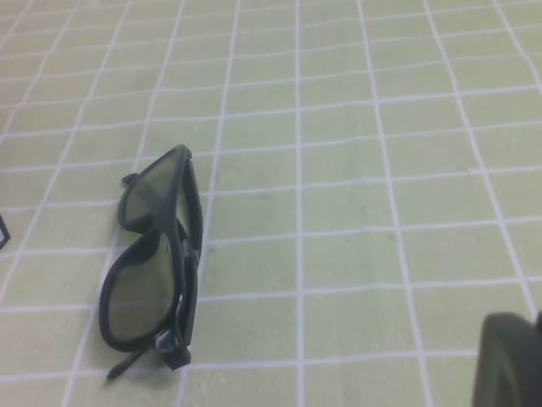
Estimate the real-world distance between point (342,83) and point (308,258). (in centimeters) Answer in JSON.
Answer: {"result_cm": 16}
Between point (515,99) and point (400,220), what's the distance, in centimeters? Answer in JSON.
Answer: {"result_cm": 12}
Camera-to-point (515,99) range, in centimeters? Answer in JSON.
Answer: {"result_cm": 41}
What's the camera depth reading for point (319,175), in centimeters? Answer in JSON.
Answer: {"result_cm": 38}
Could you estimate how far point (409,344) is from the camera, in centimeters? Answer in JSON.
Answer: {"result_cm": 29}
